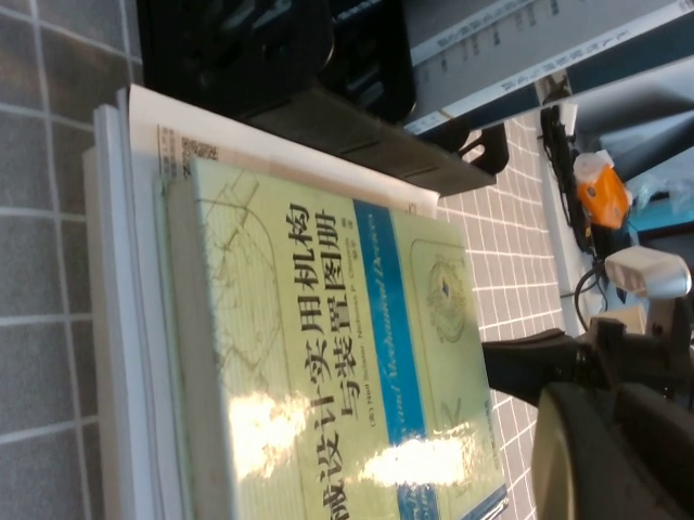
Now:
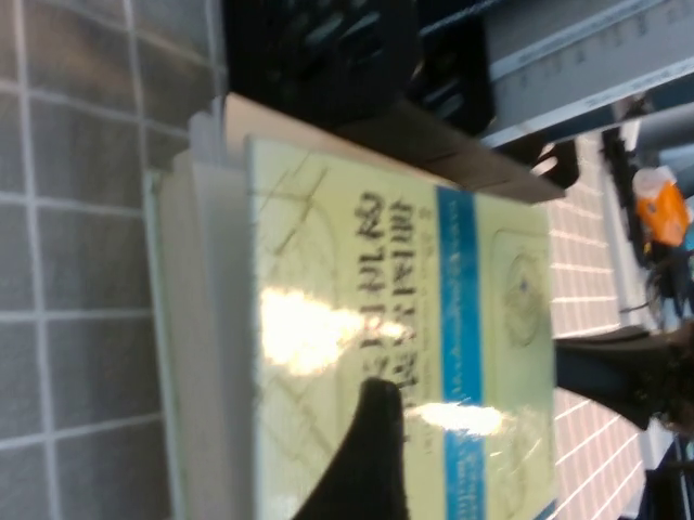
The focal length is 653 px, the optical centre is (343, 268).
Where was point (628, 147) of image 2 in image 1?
[568, 132]
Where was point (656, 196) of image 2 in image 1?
[596, 180]
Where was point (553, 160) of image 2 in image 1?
[480, 148]
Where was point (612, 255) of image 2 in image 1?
[552, 241]
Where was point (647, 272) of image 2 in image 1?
[589, 256]
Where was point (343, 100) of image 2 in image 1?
[259, 88]
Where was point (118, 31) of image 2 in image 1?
[21, 22]
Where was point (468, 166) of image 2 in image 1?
[396, 153]
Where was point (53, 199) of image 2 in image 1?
out of view
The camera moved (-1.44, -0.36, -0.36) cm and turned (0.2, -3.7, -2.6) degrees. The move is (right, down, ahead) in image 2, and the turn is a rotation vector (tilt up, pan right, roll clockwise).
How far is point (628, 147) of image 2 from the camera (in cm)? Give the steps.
Match in image 1: (568, 132)
Lens distortion: small
Without the rotation = (568, 132) rotated by (-0.2, 3.7, 2.6) degrees = (622, 143)
Disparity in x = 622 − 628 = -6 px, too small to triangulate
Depth ≈ 105.5 cm
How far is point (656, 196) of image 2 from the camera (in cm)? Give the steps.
Match in image 1: (596, 180)
Lens distortion: small
Without the rotation = (596, 180) rotated by (-0.2, 3.7, 2.6) degrees = (650, 193)
Disparity in x = 650 − 656 = -6 px, too small to triangulate
Depth ≈ 105.7 cm
